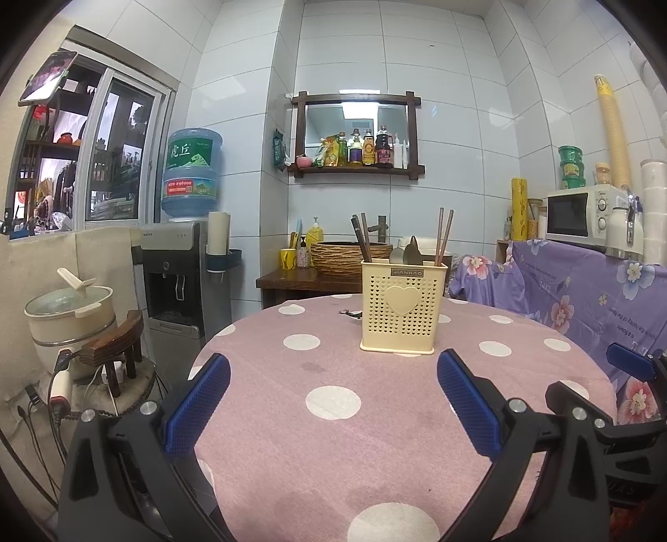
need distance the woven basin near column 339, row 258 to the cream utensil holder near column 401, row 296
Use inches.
Just about 26.3 inches.
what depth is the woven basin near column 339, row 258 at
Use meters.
That's 1.058 meters.
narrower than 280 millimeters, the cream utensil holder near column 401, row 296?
Yes
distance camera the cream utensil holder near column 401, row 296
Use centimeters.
I'd say 40.7 centimeters.
